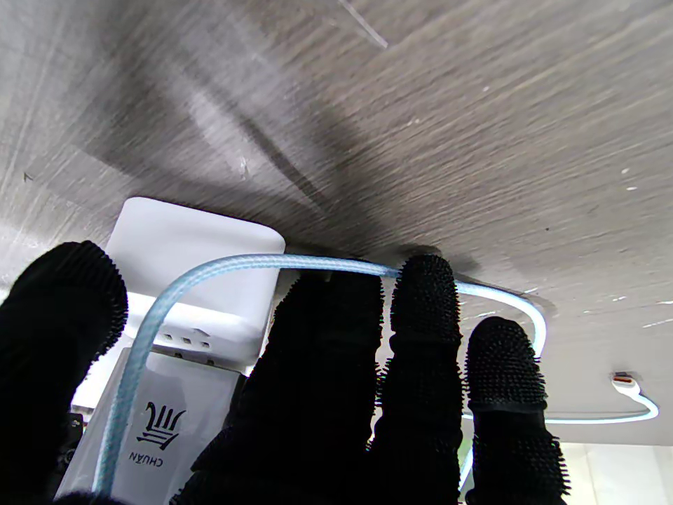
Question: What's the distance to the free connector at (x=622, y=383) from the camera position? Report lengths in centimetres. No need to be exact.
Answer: 20 cm

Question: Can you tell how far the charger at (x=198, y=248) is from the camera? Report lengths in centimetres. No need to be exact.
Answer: 10 cm

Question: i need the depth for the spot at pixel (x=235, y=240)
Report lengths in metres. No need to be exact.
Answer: 0.11 m

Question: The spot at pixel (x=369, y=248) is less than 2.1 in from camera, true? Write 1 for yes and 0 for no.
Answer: 0

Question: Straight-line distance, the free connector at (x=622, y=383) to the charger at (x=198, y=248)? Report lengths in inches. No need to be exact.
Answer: 9 in

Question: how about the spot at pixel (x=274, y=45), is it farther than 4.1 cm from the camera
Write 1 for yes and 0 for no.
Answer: 1

